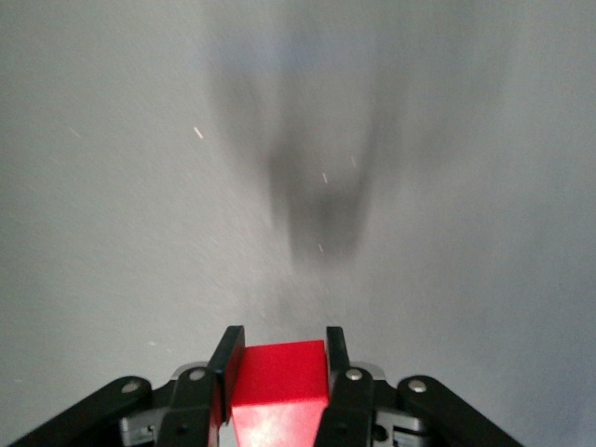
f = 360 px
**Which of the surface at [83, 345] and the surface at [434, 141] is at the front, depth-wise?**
surface at [434, 141]

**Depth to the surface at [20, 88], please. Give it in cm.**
17.6

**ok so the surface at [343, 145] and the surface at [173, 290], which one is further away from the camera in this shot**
surface at [173, 290]

